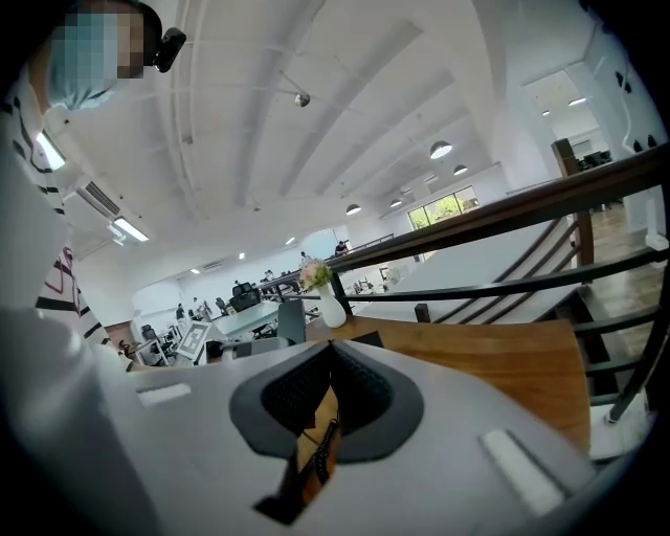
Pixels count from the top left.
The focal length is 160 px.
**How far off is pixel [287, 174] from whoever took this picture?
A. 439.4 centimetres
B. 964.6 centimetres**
A

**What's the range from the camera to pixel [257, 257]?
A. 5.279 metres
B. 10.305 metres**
A

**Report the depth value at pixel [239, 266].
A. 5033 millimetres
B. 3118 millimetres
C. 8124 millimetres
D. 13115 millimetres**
A

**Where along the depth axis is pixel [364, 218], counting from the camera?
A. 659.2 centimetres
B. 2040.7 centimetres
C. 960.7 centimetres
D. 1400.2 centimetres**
A

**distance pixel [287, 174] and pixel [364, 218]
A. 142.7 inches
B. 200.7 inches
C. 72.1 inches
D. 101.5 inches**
A

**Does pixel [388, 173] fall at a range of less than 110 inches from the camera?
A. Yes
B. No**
B

